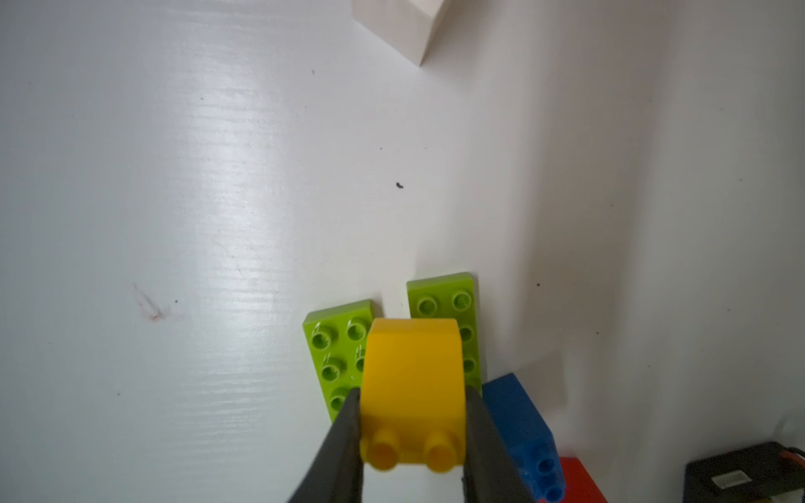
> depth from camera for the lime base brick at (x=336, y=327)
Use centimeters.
The z-distance from the camera to the lime base brick at (x=336, y=327) is 12.9 centimeters.
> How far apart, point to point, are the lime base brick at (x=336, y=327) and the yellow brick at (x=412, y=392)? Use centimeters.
The straight-line distance between the lime base brick at (x=336, y=327) and the yellow brick at (x=412, y=392) is 5.5 centimeters.
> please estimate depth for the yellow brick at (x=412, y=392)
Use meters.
Relative to the camera, the yellow brick at (x=412, y=392) sits at a depth of 0.086 meters.
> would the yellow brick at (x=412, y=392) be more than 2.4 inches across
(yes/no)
no
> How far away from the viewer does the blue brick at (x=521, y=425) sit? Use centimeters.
The blue brick at (x=521, y=425) appears at a camera distance of 12.8 centimeters.
